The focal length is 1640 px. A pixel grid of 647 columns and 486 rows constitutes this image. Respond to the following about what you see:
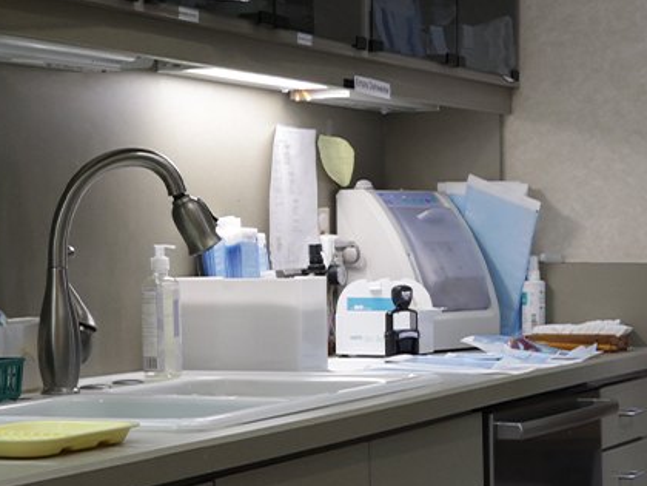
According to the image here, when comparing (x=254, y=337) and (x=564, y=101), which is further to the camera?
(x=564, y=101)

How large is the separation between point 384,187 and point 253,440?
192 cm

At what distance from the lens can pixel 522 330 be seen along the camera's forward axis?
12.1 feet

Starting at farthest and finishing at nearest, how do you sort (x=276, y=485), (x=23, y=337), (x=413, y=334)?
(x=413, y=334)
(x=23, y=337)
(x=276, y=485)

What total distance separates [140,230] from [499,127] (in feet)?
3.70

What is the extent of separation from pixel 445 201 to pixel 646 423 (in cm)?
69

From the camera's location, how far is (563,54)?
12.3ft

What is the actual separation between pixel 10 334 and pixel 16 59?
43cm

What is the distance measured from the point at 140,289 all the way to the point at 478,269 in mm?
952

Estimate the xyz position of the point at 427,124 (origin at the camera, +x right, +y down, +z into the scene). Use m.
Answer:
(0.25, -0.28, 3.91)

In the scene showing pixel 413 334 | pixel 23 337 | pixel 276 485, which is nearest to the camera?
pixel 276 485

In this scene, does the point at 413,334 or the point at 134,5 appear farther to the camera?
the point at 413,334

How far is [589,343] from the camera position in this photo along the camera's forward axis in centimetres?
346

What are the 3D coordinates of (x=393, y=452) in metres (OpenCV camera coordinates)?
(0.11, 0.32, 2.50)

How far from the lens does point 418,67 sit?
3.30 m

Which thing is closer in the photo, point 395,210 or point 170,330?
point 170,330

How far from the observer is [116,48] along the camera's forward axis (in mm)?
2465

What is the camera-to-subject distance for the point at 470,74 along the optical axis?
3.55 meters

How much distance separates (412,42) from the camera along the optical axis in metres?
3.27

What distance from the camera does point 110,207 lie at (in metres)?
2.94

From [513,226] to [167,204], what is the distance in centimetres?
96

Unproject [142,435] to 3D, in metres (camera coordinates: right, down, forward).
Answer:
(-0.22, 0.24, 2.05)

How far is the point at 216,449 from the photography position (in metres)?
2.02
